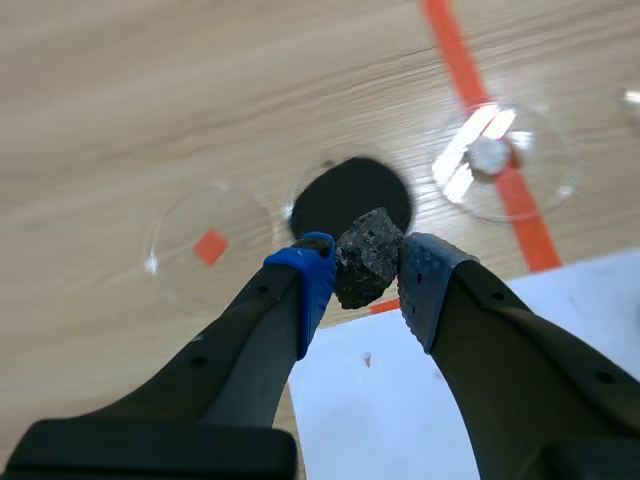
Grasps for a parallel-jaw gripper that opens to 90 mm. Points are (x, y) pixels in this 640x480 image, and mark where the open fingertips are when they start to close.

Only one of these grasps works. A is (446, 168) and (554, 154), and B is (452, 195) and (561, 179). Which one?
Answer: A

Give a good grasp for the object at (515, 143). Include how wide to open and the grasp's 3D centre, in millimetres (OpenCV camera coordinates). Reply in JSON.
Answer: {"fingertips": [[459, 120], [528, 185]], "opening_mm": 64, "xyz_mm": [113, -63, 260]}

